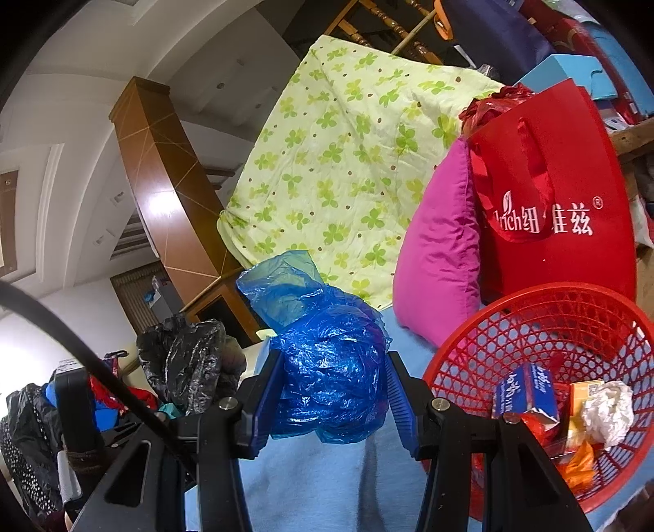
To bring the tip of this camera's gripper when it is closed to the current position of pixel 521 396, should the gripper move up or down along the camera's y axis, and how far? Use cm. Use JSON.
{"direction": "down", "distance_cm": 7.9}

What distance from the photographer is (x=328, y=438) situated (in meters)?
0.108

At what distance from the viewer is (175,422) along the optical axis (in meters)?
0.065

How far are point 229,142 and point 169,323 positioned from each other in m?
3.092

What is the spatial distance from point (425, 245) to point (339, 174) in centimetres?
83.9

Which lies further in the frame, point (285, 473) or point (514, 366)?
point (285, 473)

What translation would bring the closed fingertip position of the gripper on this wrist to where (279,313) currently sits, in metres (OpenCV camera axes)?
(-0.029, -0.022, 0.005)

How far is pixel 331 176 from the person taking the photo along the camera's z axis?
3.758ft

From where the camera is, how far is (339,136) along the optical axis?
108.2cm

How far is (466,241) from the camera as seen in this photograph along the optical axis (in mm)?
381

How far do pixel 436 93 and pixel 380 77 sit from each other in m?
0.391

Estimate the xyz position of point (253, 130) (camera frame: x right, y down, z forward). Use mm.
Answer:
(-1240, -2516, 3310)

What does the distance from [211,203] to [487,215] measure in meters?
1.563

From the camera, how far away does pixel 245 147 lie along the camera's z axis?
3524 millimetres

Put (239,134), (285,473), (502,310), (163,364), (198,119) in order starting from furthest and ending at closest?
(239,134) → (198,119) → (163,364) → (285,473) → (502,310)

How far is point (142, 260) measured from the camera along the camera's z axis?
12.498 feet

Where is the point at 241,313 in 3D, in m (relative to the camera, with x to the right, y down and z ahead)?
(-0.481, 0.143, 1.289)

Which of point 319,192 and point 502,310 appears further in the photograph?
point 319,192

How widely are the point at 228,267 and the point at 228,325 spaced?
13.12 inches

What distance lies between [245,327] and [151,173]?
1.169 metres

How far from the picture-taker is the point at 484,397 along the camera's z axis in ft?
0.813

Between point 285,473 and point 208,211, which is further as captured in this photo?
point 208,211

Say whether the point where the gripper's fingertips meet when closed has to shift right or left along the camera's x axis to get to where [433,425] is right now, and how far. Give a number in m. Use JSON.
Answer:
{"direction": "right", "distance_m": 0.032}

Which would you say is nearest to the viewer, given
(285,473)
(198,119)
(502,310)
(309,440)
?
(502,310)

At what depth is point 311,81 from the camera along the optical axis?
1.036 meters

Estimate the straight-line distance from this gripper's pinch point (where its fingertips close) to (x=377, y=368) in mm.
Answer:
27

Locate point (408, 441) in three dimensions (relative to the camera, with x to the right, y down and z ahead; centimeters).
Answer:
(2.6, 5.1, 6.8)
